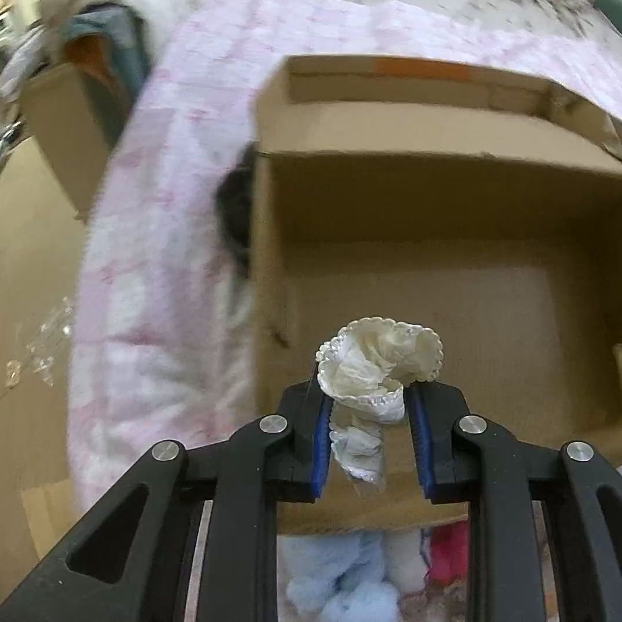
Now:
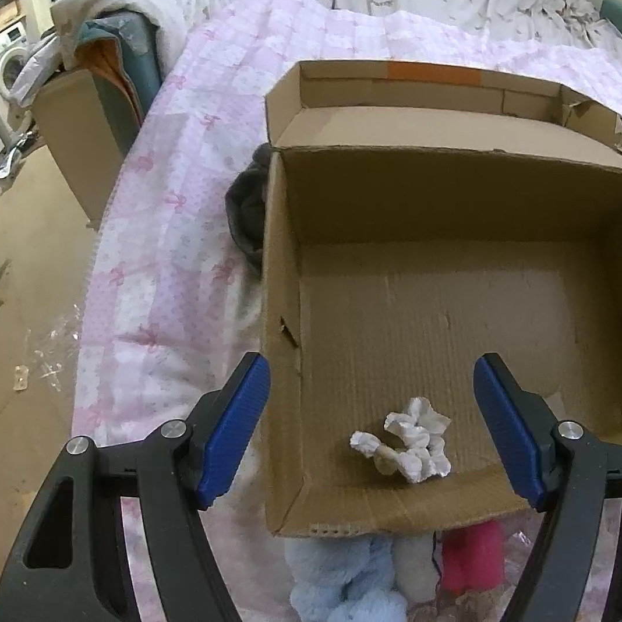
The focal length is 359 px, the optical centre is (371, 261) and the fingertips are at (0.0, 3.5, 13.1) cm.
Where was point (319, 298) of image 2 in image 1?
[307, 297]
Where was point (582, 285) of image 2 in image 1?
[568, 283]
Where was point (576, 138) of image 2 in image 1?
[564, 136]
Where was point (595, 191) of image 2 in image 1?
[582, 193]
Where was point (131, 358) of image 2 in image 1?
[124, 358]
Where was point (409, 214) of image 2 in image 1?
[396, 215]
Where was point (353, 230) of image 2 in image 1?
[340, 230]
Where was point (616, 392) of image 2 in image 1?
[599, 390]
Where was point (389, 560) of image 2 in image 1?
[379, 552]
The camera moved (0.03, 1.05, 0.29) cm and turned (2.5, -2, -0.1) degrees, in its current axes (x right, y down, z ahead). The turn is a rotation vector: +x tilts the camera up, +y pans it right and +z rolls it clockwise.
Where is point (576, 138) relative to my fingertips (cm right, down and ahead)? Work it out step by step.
Match in image 1: (564, 136)
Lens distortion: too large to triangulate
Depth by eye: about 26.1 cm
Right of the camera: about 17.7 cm
Down from the camera: about -10.6 cm
Offset = (right, down, depth) - fingertips = (17.7, -10.6, 26.1) - (0.0, 3.5, 13.1) = (17.7, -14.1, 13.0) cm
Between the fingers? no
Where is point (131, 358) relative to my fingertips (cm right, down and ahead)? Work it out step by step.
Match in image 1: (124, 358)
Lens distortion: too large to triangulate
Depth by eye: about 22.3 cm
Right of the camera: about -18.4 cm
Down from the camera: about 7.4 cm
Offset = (right, down, depth) - fingertips = (-18.4, 7.4, 22.3) - (0.0, 3.5, 13.1) = (-18.4, 3.9, 9.2) cm
Between the fingers? no
